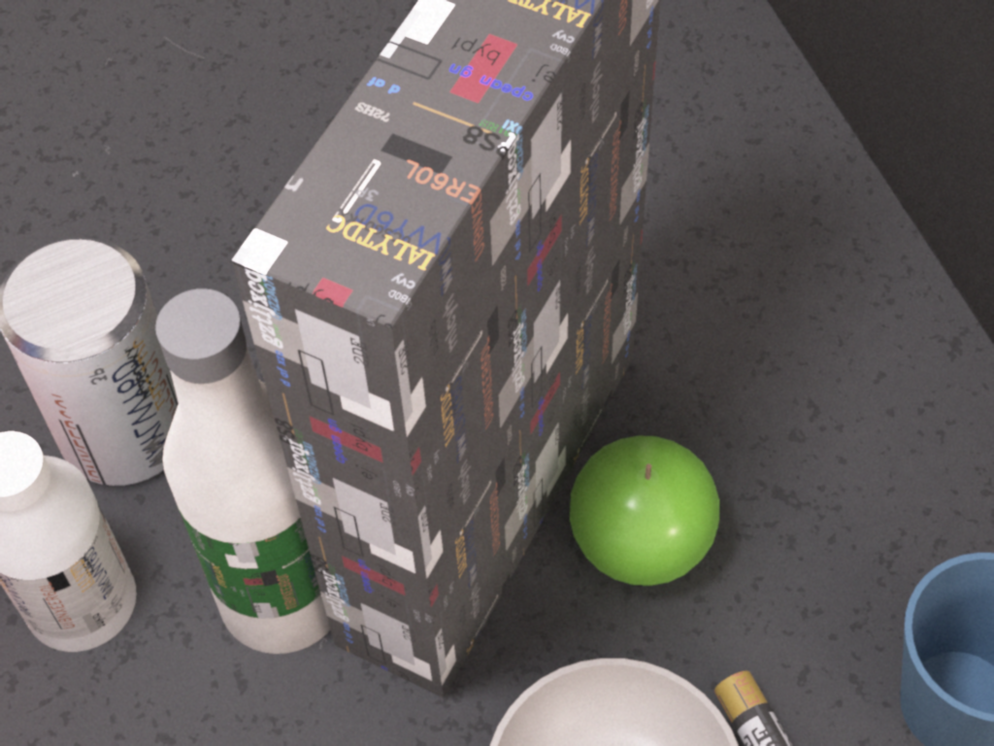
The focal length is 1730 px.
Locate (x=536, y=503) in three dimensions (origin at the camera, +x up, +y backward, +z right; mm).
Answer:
(-61, -803, 18)

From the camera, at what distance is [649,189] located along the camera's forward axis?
0.935m

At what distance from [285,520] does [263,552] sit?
2.1 centimetres

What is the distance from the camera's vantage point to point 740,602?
806 millimetres

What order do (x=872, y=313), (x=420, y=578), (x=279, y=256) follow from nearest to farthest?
(x=279, y=256), (x=420, y=578), (x=872, y=313)

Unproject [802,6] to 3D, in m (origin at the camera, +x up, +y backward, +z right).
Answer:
(0.256, -1.208, 0.213)

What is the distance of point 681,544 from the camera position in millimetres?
770

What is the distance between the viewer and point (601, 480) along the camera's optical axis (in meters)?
0.776

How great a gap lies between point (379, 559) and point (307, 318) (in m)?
0.165

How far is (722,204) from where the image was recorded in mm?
928

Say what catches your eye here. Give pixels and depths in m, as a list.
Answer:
- box [453, 307]: 0.573 m

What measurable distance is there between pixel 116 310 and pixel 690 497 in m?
0.266

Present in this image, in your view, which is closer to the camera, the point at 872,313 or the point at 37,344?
the point at 37,344

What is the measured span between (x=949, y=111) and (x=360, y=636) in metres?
0.519

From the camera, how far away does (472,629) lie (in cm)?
78.4

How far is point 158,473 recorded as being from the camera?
84.5cm

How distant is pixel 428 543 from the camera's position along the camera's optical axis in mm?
659

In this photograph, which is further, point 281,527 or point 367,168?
point 281,527
